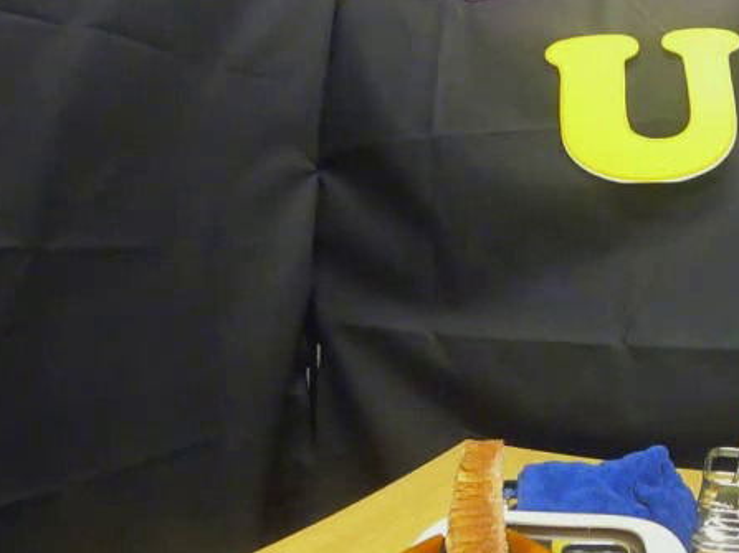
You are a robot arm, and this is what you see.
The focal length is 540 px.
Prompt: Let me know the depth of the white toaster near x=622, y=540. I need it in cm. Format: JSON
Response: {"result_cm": 19.2}

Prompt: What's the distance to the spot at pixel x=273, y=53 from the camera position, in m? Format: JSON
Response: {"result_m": 0.973}

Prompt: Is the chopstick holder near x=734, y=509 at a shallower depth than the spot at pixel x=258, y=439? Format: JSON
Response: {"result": true}

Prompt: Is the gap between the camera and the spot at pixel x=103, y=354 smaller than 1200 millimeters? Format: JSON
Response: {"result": true}

